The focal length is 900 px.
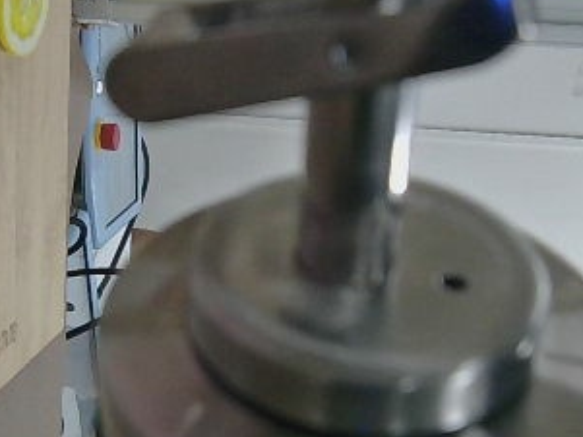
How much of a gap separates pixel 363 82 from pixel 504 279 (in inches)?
1.92

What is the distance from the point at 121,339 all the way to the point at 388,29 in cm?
7.7

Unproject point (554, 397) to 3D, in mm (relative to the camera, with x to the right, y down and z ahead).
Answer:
(46, 32, 161)

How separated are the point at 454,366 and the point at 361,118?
43 millimetres

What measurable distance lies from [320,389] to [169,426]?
1.08 inches

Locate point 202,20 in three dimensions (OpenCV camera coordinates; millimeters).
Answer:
(-16, -35, 159)

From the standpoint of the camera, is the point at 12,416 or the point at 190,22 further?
the point at 12,416

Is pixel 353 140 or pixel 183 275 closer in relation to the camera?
pixel 353 140

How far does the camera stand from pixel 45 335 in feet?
1.592

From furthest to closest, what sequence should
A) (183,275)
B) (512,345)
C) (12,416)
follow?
1. (12,416)
2. (183,275)
3. (512,345)

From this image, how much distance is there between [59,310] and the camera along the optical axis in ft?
1.666

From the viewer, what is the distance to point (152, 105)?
6.54 inches

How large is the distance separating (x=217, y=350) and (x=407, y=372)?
1.31 inches

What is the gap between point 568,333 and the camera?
17.5cm

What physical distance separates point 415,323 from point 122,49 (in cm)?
7.2

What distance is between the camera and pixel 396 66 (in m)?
0.143

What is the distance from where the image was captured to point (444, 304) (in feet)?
0.521

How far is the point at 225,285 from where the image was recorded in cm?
16.2

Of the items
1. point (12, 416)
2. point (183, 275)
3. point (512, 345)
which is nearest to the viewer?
point (512, 345)

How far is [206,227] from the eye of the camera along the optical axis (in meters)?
0.183

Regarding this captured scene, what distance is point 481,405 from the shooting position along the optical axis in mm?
149

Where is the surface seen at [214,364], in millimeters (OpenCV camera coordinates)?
(-14, 26, 155)

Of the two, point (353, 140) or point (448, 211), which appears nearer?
point (353, 140)
